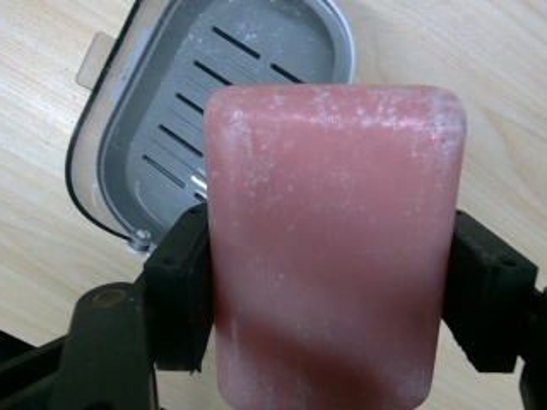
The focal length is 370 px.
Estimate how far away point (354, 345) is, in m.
0.08
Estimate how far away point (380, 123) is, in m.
0.07
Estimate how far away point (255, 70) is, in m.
0.16
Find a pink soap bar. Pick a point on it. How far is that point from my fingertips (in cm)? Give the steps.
Where the fingertips would meet: at (319, 226), depth ≈ 11.2 cm
Pink soap bar: at (334, 158), depth ≈ 7.0 cm
Ahead = object depth - fingertip depth = 7.0 - 11.2 = -4.2 cm
Right of the fingertips ≈ -0.1 cm
Down from the fingertips ≈ -1.5 cm
Total distance = √(ahead² + right² + down²) = √((-4.2)² + (-0.1)² + (-1.5)²) = 4.5 cm
